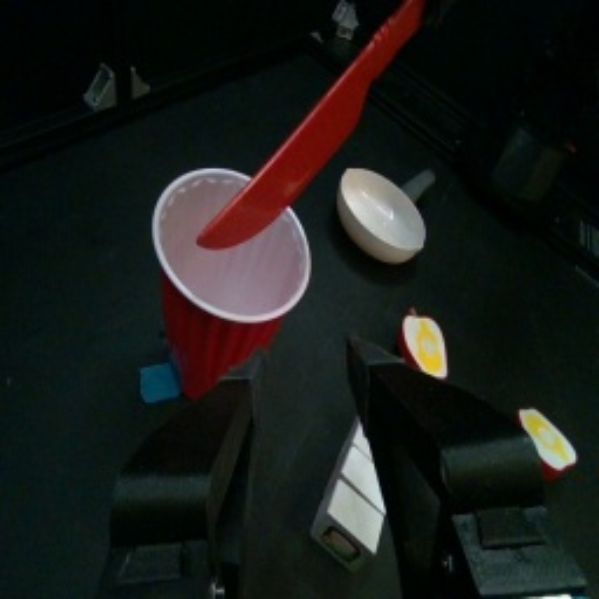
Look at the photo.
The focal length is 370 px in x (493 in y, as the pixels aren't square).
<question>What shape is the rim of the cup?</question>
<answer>Round, like a circle</answer>
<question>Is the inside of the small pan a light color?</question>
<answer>Yes, the inside of the small pan is a light, whitish color.</answer>
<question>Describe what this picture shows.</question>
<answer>A robot gripper is over a dark surface with a red cup with a white inside, a red plastic knife above it, a small white pan, two toy fruit halves and a white block-like object.</answer>
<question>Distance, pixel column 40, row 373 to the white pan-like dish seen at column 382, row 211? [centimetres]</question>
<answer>About 43.1 centimetres.</answer>
